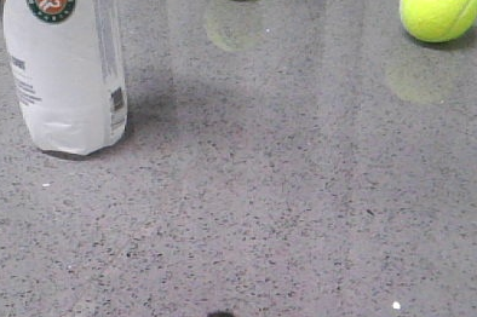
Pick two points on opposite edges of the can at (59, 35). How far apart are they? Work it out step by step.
Physical size ≈ 7.0 cm
Edges: (5, 41), (119, 29)
Size in the image = √((119 - 5)² + (41 - 29)²) = 115 px
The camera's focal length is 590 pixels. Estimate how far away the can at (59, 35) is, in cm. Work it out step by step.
Distance from the camera = focal length × physical size / size in the image = 590 × 7.0 / 115 = 35.9 cm
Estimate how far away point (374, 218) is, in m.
0.367
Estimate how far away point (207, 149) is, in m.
0.424
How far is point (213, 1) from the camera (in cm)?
62.5
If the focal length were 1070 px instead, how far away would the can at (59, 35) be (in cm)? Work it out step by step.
Distance from the camera = focal length × physical size / size in the image = 1070 × 7.0 / 115 = 65.1 cm
